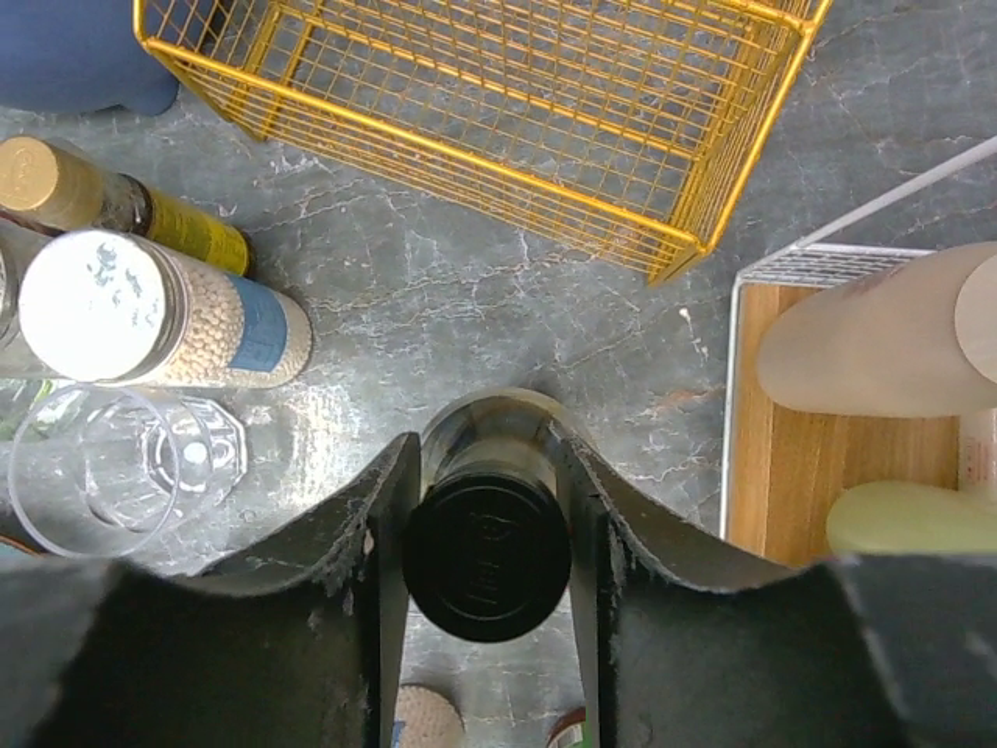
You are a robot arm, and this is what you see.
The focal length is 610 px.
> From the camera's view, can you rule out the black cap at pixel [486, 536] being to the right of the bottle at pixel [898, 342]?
yes
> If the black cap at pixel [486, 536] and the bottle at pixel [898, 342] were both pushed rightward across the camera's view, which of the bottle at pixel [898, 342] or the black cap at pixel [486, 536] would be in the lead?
the bottle
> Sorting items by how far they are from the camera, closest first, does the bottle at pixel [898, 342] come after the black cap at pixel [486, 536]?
yes
